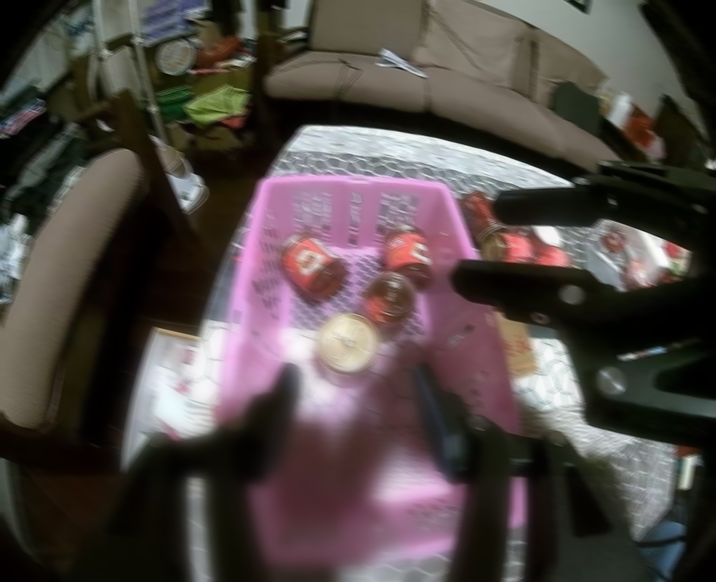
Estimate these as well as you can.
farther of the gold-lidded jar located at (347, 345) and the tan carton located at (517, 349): The tan carton.
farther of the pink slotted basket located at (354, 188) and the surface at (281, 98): The surface at (281, 98).
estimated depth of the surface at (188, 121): 37 in.
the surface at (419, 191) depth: 10 in.
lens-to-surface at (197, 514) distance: 7 in.
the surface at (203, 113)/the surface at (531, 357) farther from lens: The surface at (203, 113).
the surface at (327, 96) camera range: 30 in.
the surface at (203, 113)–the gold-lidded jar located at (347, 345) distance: 48 in.
